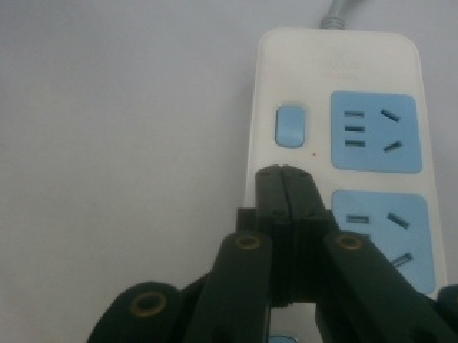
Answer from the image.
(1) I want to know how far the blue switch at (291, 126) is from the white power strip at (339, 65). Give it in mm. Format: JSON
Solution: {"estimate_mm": 37}
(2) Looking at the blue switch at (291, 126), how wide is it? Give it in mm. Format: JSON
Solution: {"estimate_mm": 11}
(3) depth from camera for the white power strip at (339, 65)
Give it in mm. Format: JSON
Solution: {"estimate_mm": 133}
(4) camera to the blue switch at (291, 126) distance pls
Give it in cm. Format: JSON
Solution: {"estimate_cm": 12.3}
